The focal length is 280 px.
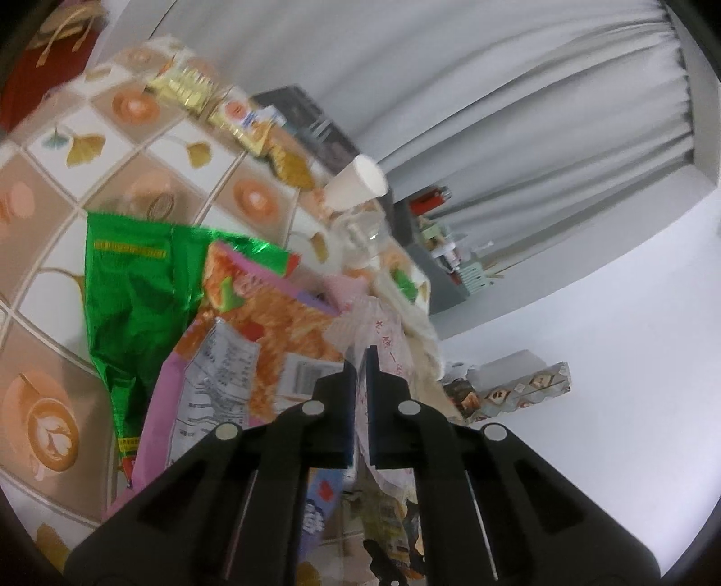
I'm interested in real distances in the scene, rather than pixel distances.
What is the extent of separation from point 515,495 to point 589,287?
1617 millimetres

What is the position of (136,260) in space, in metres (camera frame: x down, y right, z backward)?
(-0.017, -0.139, -0.128)

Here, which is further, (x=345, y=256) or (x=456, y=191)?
(x=456, y=191)

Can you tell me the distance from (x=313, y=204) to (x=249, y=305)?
0.26m

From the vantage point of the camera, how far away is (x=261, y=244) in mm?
202

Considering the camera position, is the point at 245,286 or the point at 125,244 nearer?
the point at 125,244

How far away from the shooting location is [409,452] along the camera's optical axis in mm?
66

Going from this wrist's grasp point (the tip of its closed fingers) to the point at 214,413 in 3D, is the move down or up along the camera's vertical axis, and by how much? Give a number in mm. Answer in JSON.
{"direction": "down", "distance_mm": 34}

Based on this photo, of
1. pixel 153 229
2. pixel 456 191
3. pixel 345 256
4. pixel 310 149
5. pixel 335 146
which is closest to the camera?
pixel 153 229

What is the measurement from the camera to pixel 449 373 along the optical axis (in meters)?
1.65

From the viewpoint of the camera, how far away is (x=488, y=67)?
2.179 feet

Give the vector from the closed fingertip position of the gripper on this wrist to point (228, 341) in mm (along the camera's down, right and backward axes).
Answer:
(-2, -82, -24)

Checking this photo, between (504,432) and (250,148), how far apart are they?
0.38m

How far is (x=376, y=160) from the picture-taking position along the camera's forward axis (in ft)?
3.11

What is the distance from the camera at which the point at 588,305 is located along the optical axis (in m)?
1.24

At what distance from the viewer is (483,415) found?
1.45 m

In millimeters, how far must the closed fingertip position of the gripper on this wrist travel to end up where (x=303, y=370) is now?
74

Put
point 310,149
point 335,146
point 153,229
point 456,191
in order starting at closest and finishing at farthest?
point 153,229 → point 310,149 → point 335,146 → point 456,191

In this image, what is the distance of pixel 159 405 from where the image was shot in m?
0.10

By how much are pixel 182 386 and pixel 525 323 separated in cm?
163.4

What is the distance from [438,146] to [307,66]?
587 mm

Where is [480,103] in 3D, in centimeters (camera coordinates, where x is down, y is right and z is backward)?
(-65.4, 42.2, -76.3)

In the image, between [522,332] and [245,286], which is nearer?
[245,286]

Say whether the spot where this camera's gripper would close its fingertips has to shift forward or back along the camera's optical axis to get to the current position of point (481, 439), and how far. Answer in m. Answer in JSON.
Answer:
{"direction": "back", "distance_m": 0.065}

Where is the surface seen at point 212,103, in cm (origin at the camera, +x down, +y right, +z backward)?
(-23.7, -19.4, -26.0)

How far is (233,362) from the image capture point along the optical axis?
6.04 inches

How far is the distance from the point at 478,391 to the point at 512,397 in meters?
0.32
